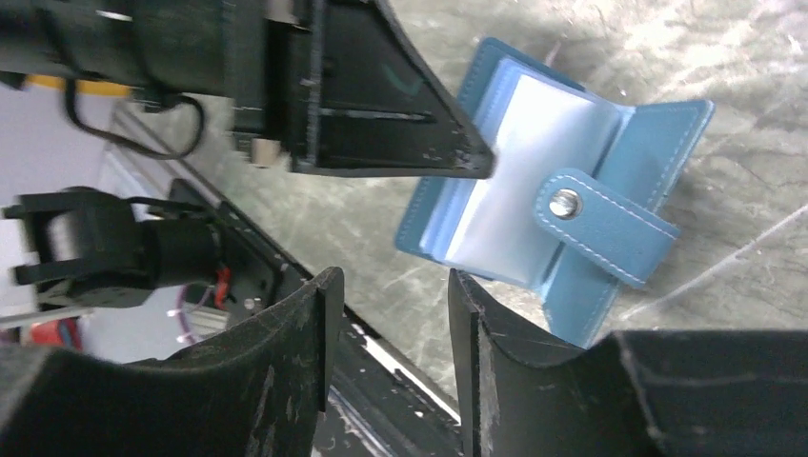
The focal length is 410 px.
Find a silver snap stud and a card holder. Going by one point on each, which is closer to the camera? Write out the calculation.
Silver snap stud: at (565, 200), depth: about 14.9 cm
Card holder: at (604, 156), depth: about 18.8 cm
Compare the depths: 14.9 < 18.8
Closer to the camera: silver snap stud
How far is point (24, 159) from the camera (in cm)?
49.8
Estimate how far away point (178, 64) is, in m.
0.138
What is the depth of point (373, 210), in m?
0.300
